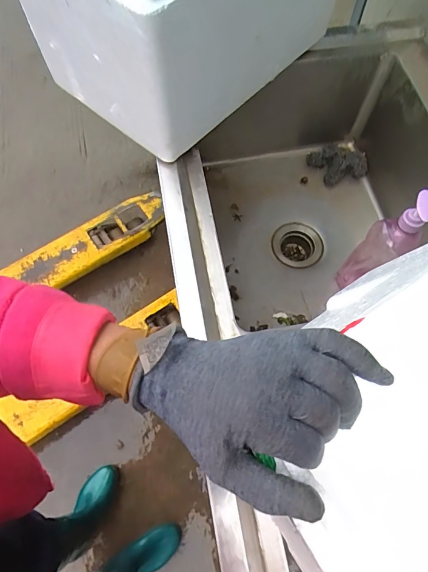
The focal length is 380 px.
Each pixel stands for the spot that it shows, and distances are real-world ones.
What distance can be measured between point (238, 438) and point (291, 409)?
0.032 meters

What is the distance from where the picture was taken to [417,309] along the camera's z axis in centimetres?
38.7

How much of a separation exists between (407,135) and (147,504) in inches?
44.70

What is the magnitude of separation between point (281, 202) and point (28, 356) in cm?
73.8

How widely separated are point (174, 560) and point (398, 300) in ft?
3.297

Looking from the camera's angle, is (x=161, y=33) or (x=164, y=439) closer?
(x=161, y=33)

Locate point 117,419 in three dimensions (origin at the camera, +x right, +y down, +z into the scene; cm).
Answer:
(-29.1, 40.5, 116.0)

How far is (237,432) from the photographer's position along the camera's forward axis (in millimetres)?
197

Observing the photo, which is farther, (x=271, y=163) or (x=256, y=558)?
(x=271, y=163)

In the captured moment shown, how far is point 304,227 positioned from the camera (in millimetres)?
860

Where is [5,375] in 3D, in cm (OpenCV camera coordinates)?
(-14.4, 6.2, 26.4)

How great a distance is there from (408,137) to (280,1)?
0.371m

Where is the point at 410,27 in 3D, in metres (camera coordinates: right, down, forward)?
(0.410, -0.539, 0.800)

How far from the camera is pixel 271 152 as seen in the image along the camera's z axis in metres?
0.925

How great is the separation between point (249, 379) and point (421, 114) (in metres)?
0.736

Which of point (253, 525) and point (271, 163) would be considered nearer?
point (253, 525)

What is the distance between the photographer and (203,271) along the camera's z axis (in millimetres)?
542

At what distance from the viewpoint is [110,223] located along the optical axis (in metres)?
1.285

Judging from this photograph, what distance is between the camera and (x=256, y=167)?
3.051ft

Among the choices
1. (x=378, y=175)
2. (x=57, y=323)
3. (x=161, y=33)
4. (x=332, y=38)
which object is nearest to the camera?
(x=57, y=323)

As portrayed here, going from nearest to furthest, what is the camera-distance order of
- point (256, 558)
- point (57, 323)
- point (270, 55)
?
point (57, 323), point (256, 558), point (270, 55)

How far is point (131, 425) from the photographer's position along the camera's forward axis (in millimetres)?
1154

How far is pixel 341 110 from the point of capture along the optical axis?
34.31 inches
